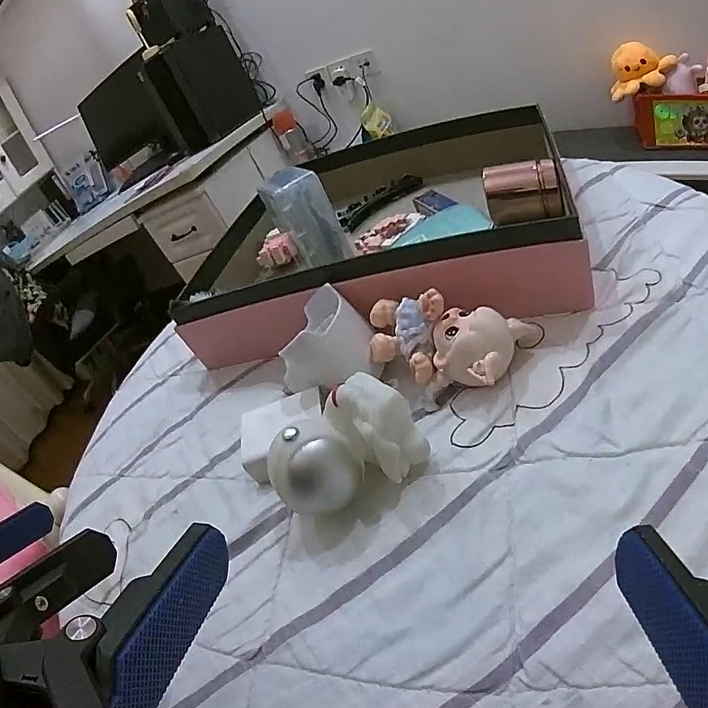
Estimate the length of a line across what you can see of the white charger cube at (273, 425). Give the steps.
Physical size: about 5.1 cm
Endpoints: (243, 464), (301, 391)
Size in the image = sqrt((301 - 243)^2 + (464 - 391)^2) = 93 px
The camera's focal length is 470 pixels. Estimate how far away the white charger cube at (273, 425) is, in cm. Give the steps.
Distance from the camera = focal length * physical size / size in the image = 470 * 5.1 / 93 = 25.8 cm
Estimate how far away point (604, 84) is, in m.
1.053
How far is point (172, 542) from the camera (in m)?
0.231
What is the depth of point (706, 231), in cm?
25.7
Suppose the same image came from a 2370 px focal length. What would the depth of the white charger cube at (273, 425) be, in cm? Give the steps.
Distance from the camera = focal length * physical size / size in the image = 2370 * 5.1 / 93 = 130.0 cm
